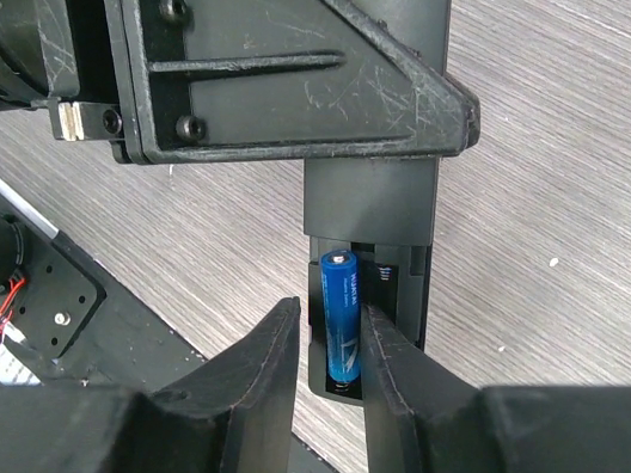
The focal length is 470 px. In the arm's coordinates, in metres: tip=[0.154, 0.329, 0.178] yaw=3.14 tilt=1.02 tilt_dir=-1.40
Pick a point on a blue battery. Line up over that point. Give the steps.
Blue battery: pixel (341, 263)
Where the gripper would land: (327, 314)
Error right in the picture: about 0.010 m
Error up in the picture: about 0.014 m
Picture right, in the arm's axes = (cos(yaw), sin(yaw)) = (cos(3.14), sin(3.14)) = (-1.000, 0.002)
Picture up, in the arm's axes = (-sin(yaw), cos(yaw)) = (-0.002, -1.000)
Move = error right * picture right + error up * picture up = 0.010 * (-1.000, 0.002) + 0.014 * (-0.002, -1.000) = (-0.010, -0.014) m
Goal = tip + move = (0.154, 0.329) + (-0.010, -0.014) = (0.144, 0.315) m
Length of the move = sqrt((-0.010)^2 + (-0.014)^2) = 0.017 m
Lined up before moving (within 0.02 m)? 0.017 < 0.02, so yes
